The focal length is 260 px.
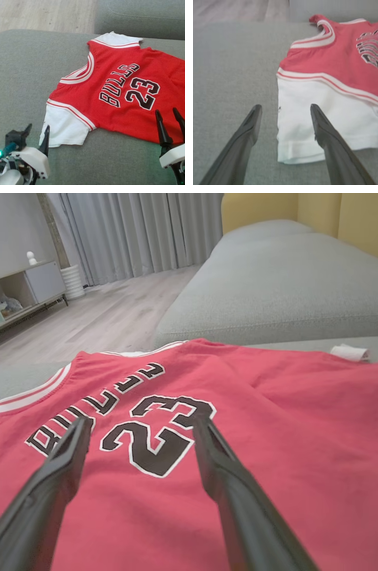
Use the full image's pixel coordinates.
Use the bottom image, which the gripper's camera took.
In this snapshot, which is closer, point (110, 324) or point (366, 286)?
point (366, 286)

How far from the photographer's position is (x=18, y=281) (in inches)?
91.67

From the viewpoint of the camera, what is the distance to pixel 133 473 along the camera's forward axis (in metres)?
0.18

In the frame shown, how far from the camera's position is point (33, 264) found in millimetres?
2634

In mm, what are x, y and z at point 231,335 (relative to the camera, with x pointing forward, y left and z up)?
(559, -83, 93)

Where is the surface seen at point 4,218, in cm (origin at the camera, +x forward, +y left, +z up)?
(236.8, 181.9, 165.8)

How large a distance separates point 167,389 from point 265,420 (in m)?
0.11

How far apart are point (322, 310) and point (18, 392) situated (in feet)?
1.78

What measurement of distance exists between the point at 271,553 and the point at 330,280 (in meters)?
0.67

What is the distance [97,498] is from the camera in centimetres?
17.0

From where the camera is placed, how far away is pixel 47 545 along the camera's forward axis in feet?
0.19

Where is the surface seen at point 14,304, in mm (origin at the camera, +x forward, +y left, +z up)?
(2344, 1710, 783)

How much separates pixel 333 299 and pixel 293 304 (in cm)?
6.7

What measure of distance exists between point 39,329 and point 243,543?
8.449 feet

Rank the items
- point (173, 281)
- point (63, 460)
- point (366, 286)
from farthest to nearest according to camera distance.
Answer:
point (173, 281)
point (366, 286)
point (63, 460)

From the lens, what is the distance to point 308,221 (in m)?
1.91

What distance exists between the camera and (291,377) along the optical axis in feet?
0.87

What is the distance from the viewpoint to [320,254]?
83.9 cm

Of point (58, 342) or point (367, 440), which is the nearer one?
point (367, 440)

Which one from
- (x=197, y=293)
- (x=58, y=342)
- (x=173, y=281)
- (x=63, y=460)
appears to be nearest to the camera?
(x=63, y=460)

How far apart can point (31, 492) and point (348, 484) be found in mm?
169

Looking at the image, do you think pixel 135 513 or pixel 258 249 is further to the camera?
pixel 258 249

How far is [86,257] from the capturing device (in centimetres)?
364.8
